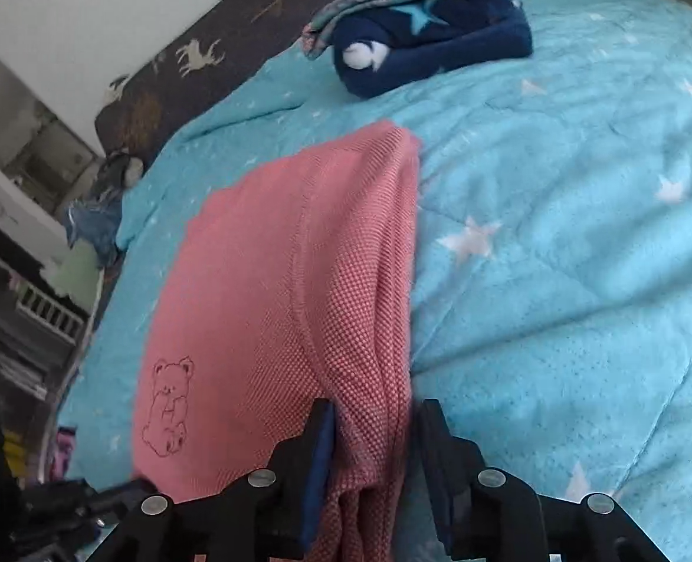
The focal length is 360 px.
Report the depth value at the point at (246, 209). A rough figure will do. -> 22 cm.
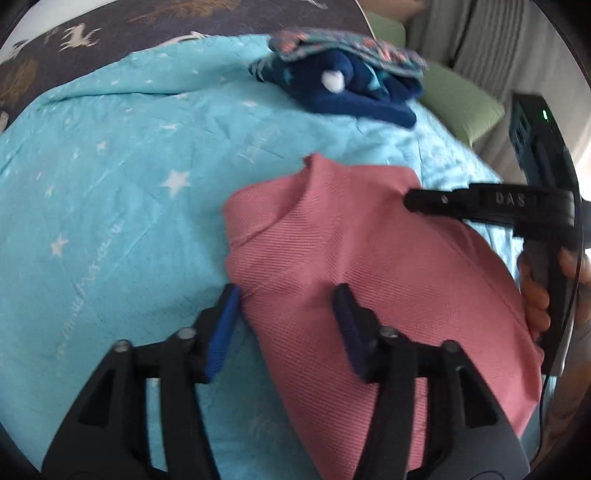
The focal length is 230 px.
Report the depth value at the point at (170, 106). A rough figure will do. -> 24 cm.
